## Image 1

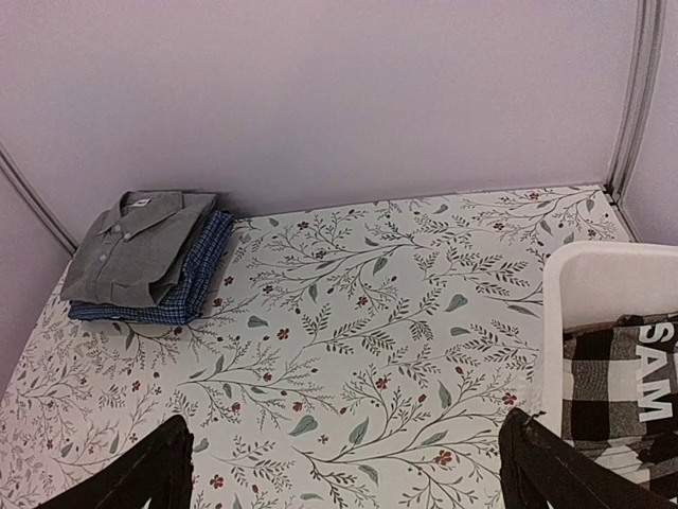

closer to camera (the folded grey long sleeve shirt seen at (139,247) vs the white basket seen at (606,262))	The white basket
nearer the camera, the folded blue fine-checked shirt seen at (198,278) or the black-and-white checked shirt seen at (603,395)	The black-and-white checked shirt
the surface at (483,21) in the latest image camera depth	0.357 m
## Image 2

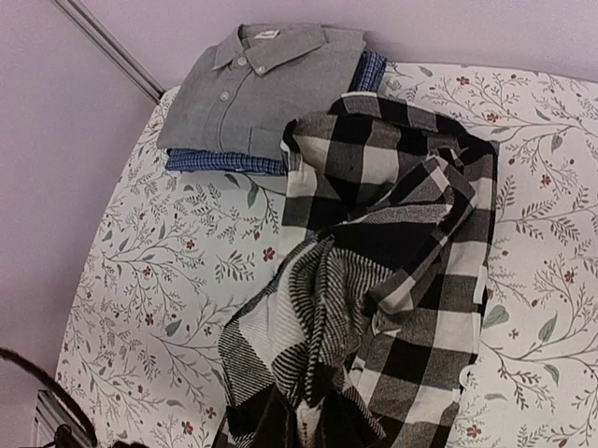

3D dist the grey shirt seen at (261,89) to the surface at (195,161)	0.131 m
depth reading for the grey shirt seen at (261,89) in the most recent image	0.348 m
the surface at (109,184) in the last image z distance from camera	0.604 m
